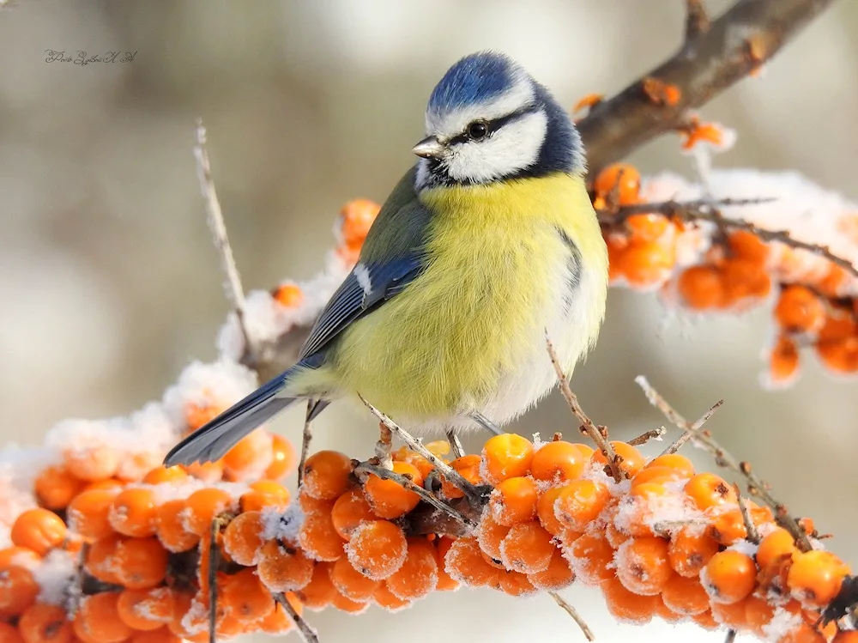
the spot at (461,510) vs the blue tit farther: the blue tit
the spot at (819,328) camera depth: 32.2 cm
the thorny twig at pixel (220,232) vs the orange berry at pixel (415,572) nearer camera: the orange berry
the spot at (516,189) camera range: 31.0 cm
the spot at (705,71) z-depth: 32.0 cm
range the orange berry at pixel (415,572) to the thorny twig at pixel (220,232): 9.4 cm
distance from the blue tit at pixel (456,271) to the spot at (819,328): 9.2 cm
